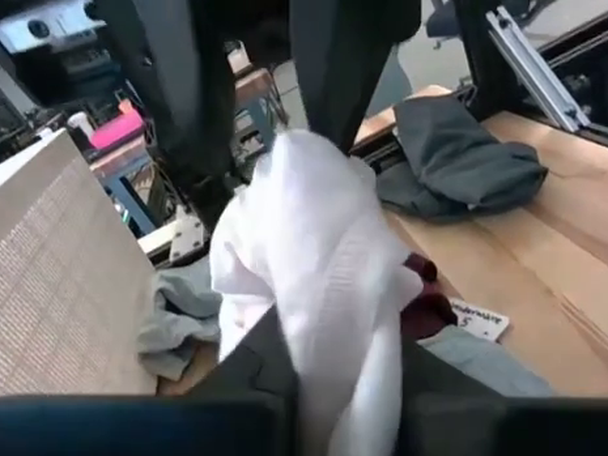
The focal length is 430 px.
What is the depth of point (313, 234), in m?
0.08
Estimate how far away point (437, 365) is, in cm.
6.8
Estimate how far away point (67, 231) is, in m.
0.35
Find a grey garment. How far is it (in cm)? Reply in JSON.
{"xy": [464, 177], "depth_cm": 36.3}
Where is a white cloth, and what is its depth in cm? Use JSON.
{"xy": [307, 252], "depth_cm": 8.0}
